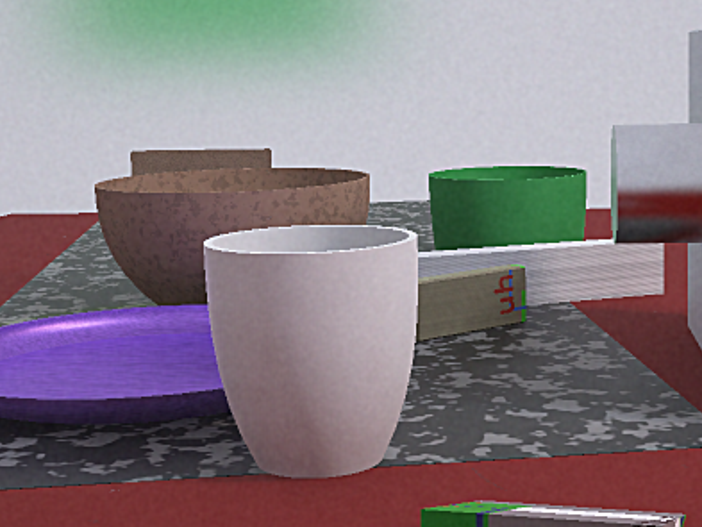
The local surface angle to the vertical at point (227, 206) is 2 degrees.
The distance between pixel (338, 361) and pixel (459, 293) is 18.7 cm.
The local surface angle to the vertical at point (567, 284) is 0 degrees.
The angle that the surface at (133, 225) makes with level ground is 82 degrees.
